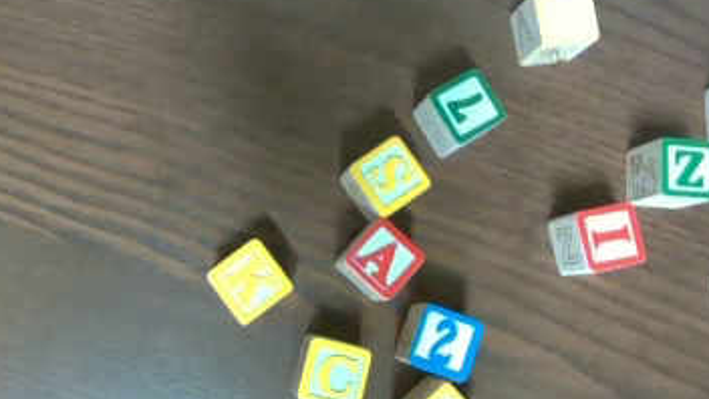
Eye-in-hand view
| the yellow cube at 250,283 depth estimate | 30.5 centimeters |
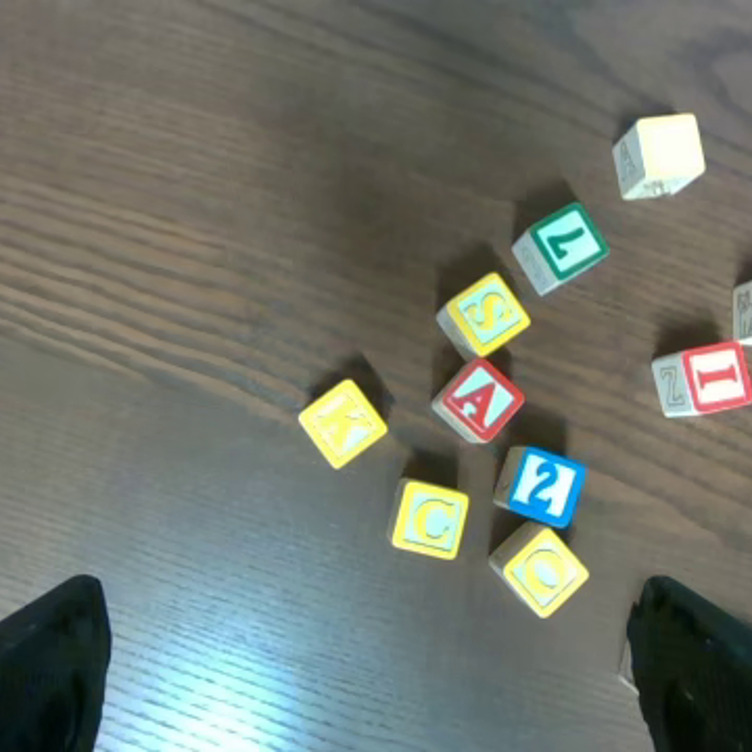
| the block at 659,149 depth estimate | 32.6 centimeters |
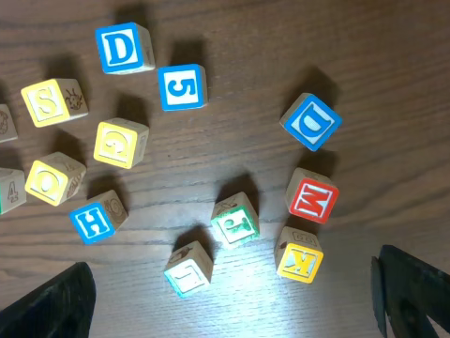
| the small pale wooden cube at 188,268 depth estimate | 25.2 centimeters |
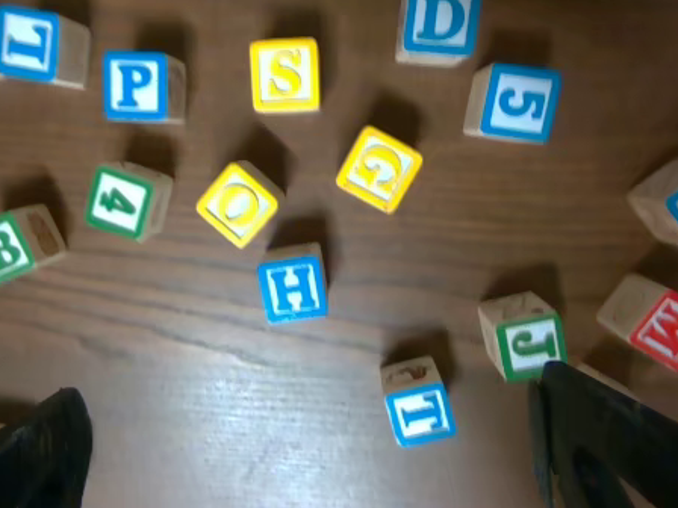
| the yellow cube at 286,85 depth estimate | 21.9 centimeters |
